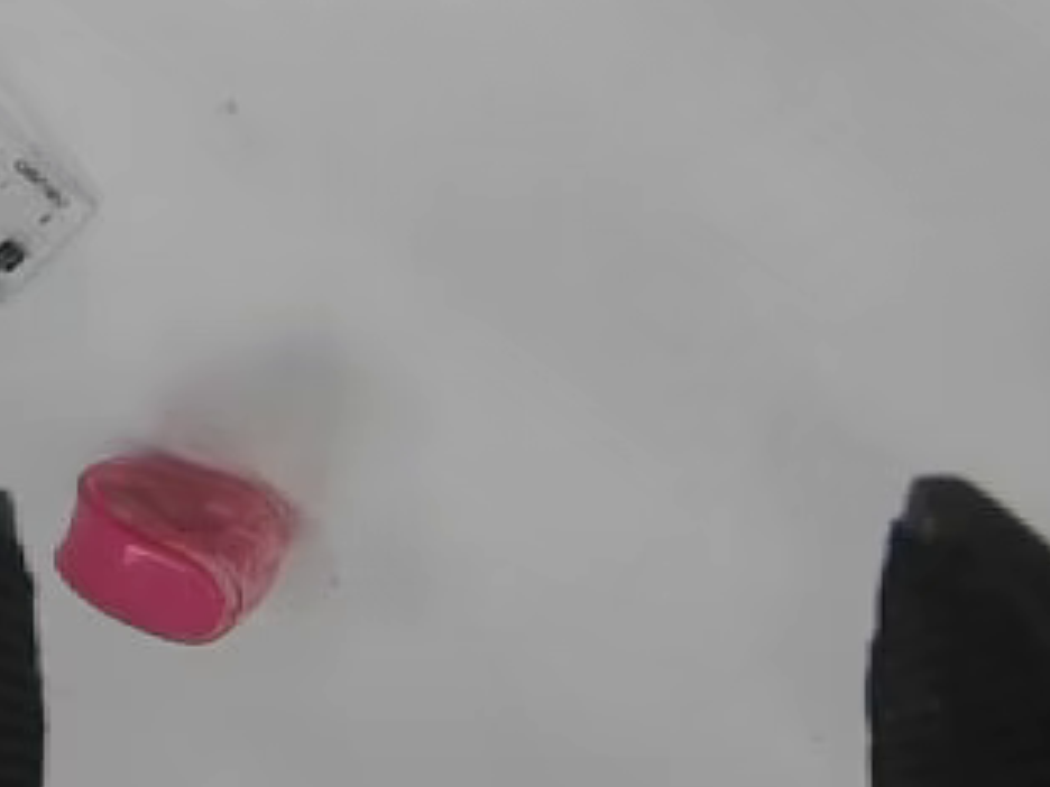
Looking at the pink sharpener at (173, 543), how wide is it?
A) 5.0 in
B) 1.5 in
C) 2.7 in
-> B
